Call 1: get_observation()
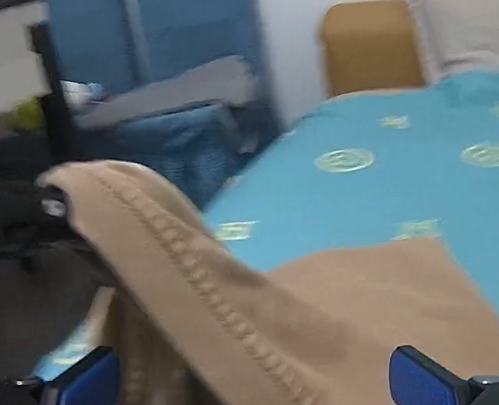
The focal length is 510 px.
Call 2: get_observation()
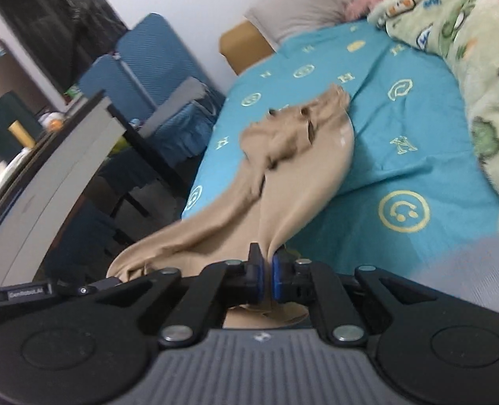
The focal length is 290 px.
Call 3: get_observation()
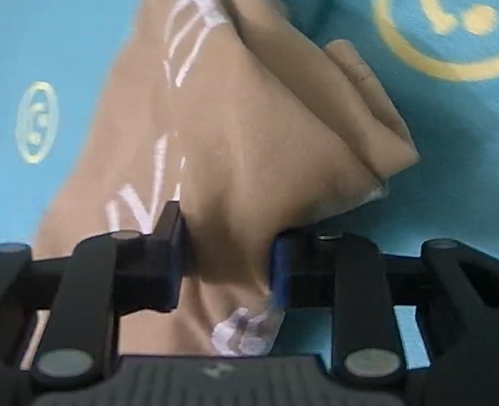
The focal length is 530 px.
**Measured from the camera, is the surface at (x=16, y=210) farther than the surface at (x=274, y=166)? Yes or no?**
Yes

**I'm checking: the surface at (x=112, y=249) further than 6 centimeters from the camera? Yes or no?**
Yes

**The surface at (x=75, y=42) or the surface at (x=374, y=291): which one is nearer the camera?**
The surface at (x=374, y=291)

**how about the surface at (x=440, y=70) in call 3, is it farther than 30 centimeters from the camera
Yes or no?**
No

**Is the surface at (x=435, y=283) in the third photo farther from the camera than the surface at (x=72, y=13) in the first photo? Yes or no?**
No

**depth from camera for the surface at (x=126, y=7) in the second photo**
127.8 centimeters

